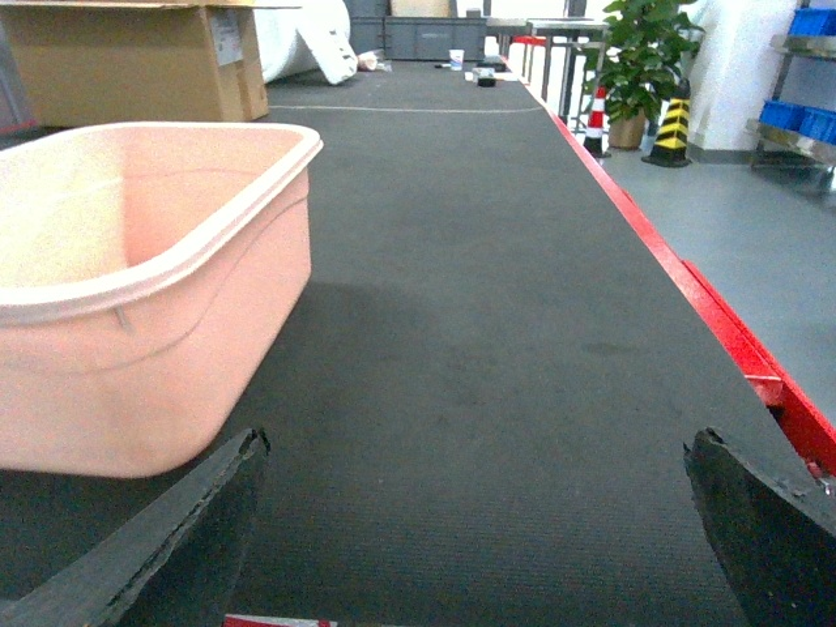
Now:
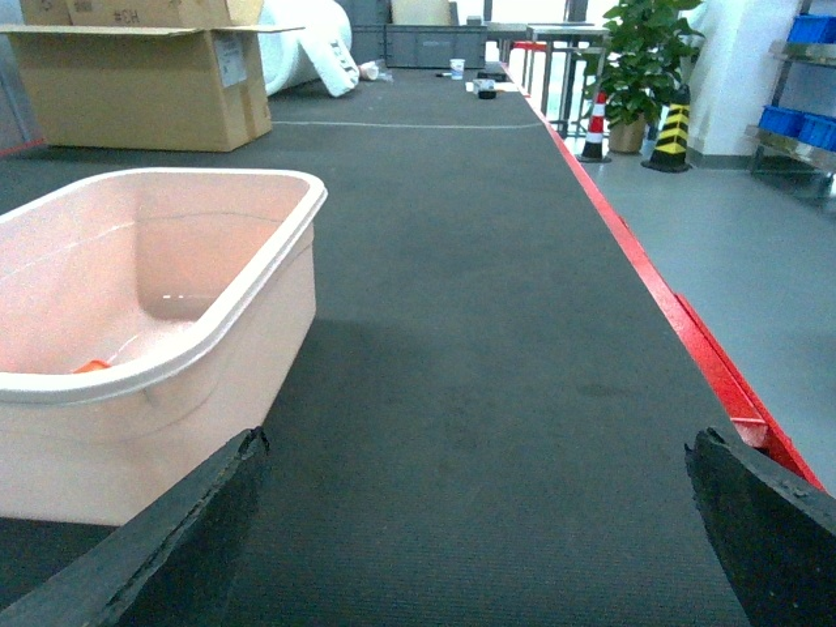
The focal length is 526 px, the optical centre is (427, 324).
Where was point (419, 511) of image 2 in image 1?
[417, 464]
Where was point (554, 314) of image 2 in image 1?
[557, 279]
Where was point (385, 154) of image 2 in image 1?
[384, 135]
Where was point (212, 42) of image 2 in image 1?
[207, 18]
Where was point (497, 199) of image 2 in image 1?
[497, 175]
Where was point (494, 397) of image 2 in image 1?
[495, 356]
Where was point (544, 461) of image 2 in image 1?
[548, 416]
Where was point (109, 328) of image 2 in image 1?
hidden
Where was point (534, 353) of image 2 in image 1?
[537, 315]
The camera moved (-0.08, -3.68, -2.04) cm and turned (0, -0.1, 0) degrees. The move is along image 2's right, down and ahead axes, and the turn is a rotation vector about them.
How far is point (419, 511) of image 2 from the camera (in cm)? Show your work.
In image 1: (417, 464)
Lens distortion: small
Without the rotation = (417, 464) rotated by (0, 0.1, 0) degrees = (418, 464)
Shift in y = 464 − 511 = -47 px
Pixels from centre = 464 − 324 = 140 px
Depth = (focal length × move down − pixels from centre × move ahead) / shift = (526 × (-3.68) − 140 × (-2.04)) / (-47) = (-1935.68 − (-285.6)) / (-47) = -1650.08 / (-47) = 35.1 cm
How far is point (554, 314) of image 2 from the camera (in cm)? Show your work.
In image 1: (557, 279)
Lens distortion: small
Without the rotation = (557, 279) rotated by (0, 0.1, 0) degrees = (558, 279)
Shift in y = 279 − 314 = -35 px
Pixels from centre = 279 − 324 = -45 px
Depth = (focal length × move down − pixels from centre × move ahead) / shift = (526 × (-3.68) − (-45) × (-2.04)) / (-35) = (-1935.68 − 91.8) / (-35) = -2027.48 / (-35) = 57.9 cm
